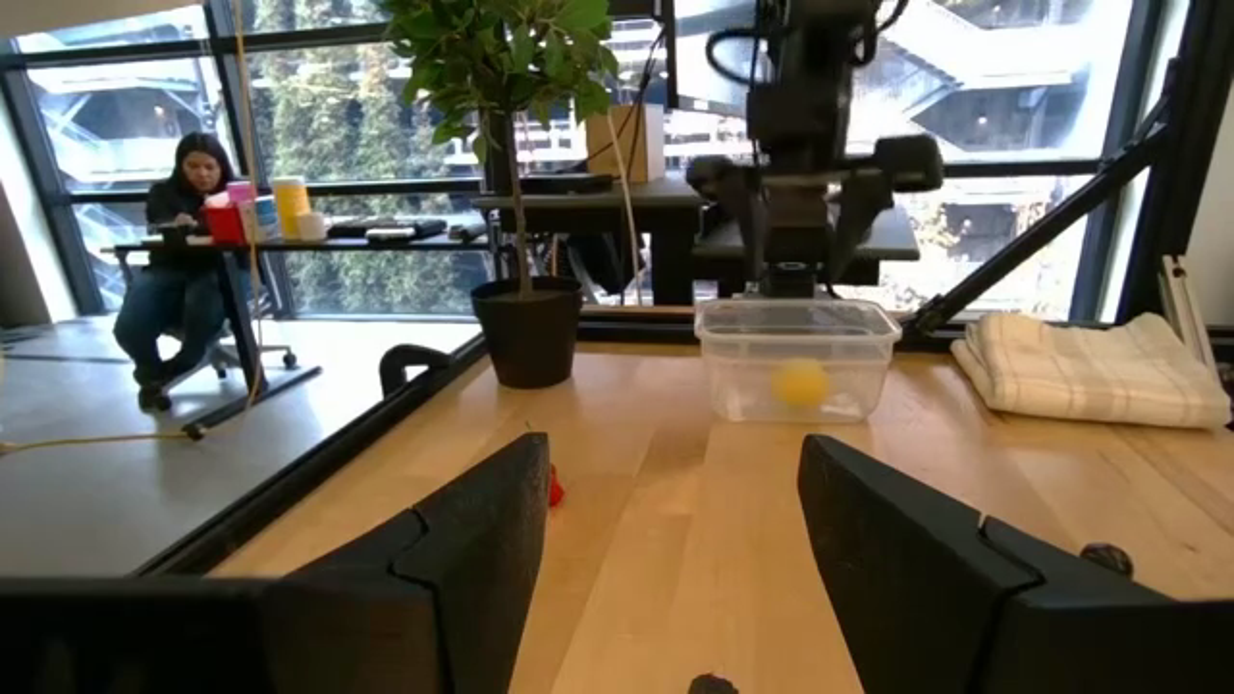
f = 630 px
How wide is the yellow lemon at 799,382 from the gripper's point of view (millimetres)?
47 mm
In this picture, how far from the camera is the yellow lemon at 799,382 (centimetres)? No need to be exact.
53 cm
